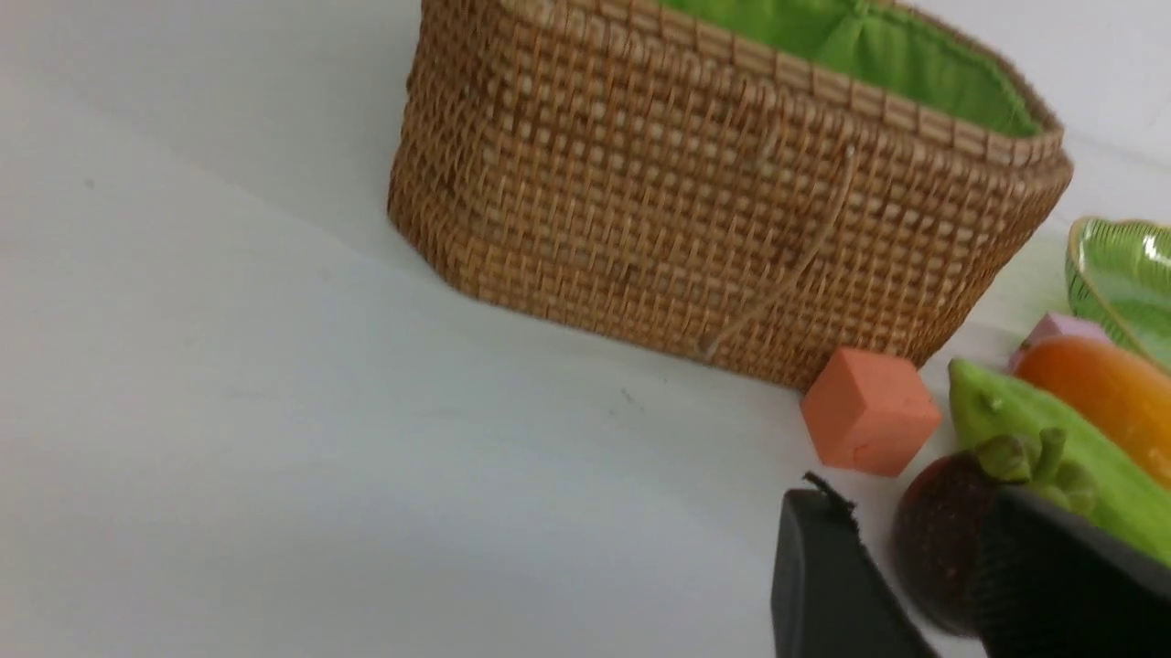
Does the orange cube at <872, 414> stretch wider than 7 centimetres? No.
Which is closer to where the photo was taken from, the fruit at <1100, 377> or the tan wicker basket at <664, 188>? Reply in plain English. The tan wicker basket, by the look of it.
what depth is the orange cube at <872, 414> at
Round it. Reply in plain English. 32 centimetres, roughly.
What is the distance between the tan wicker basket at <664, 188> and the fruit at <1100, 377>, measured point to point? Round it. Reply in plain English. Roughly 22 centimetres in a straight line.
